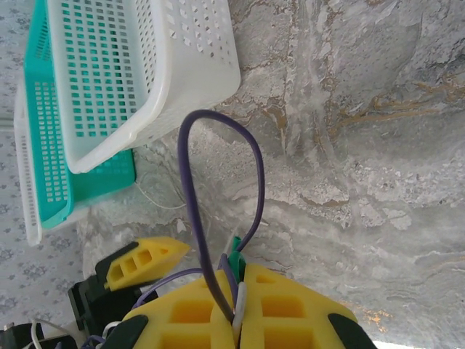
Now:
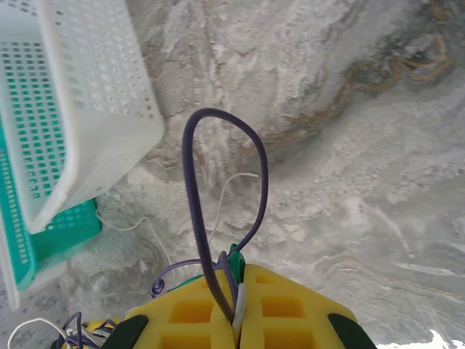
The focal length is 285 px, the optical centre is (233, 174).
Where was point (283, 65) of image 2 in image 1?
[433, 20]
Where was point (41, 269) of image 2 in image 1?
[72, 210]
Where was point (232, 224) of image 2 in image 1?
[310, 198]
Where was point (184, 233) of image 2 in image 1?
[241, 199]
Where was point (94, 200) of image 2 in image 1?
[132, 150]
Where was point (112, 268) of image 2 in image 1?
[141, 222]
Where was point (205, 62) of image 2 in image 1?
[313, 10]
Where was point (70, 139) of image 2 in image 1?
[163, 70]
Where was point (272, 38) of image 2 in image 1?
out of view
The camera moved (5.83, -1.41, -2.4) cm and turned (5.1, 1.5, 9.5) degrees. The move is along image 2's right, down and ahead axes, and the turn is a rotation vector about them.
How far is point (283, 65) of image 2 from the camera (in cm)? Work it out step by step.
In image 1: (433, 20)
Lens distortion: small
Without the rotation = (433, 20) rotated by (-5.1, -1.5, -9.5) degrees = (389, 26)
Parallax in x = 389 - 283 = 106 px
Pixels from centre = 389 - 233 = 156 px
Depth = (focal length × move right - pixels from centre × move ahead) / parallax = (285 × 5.83 - 156 × (-2.4)) / 106 = (1661.55 - (-374.4)) / 106 = 2035.95 / 106 = 19.2 cm
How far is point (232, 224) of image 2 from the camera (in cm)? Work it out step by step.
In image 1: (310, 198)
Lens distortion: small
Without the rotation = (310, 198) rotated by (-5.1, -1.5, -9.5) degrees = (308, 211)
Parallax in x = 308 - 232 = 76 px
Pixels from centre = 308 - 233 = 75 px
Depth = (focal length × move right - pixels from centre × move ahead) / parallax = (285 × 5.83 - 75 × (-2.4)) / 76 = (1661.55 - (-180)) / 76 = 1841.55 / 76 = 24.2 cm
